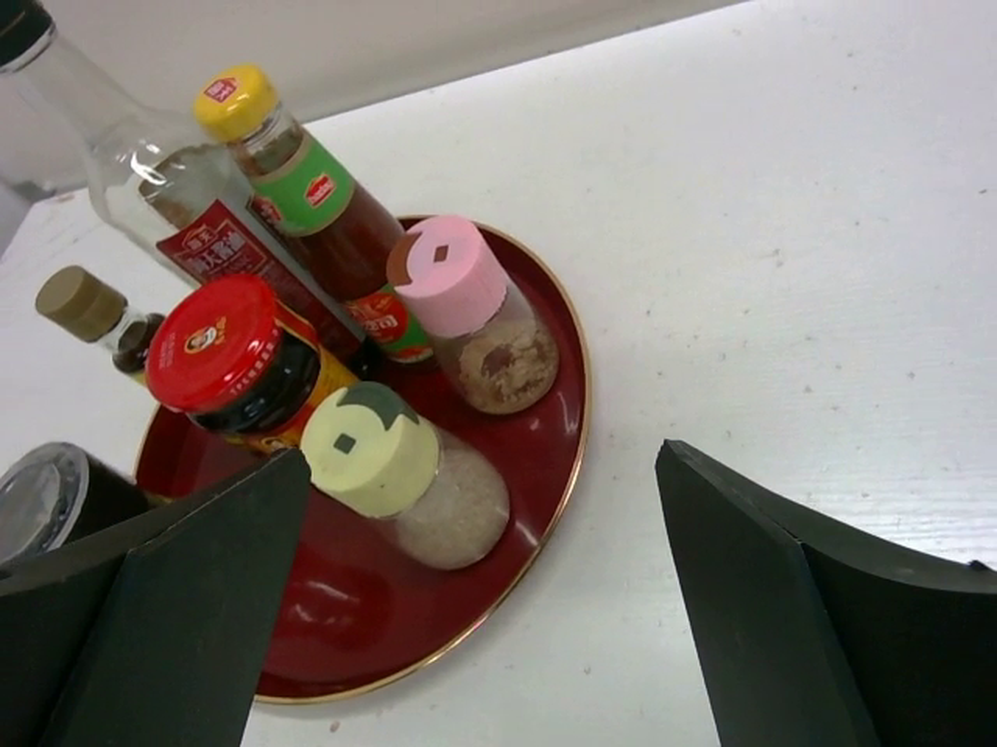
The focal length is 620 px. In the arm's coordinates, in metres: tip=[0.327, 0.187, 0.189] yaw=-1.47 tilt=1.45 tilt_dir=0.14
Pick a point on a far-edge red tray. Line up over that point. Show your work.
Far-edge red tray: pixel (368, 615)
Going straight down, the gripper lands at: (621, 605)
Offset right in the picture ≈ -0.130 m
Offset up in the picture ≈ 0.005 m
Picture right, in the arm's axes = (cos(yaw), sin(yaw)) = (cos(-1.47), sin(-1.47)) = (0.101, -0.995)
Picture up, in the arm's axes = (-sin(yaw), cos(yaw)) = (0.995, 0.101)
Move = offset right · picture right + offset up · picture up = -0.130 · (0.101, -0.995) + 0.005 · (0.995, 0.101) = (-0.008, 0.130) m
New position = tip + move = (0.327, 0.187) + (-0.008, 0.130) = (0.319, 0.317) m
Distance to move = √((-0.008)² + 0.130²) = 0.130 m
Lined up already (within 0.02 m)? 0.130 ≥ 0.02, so no
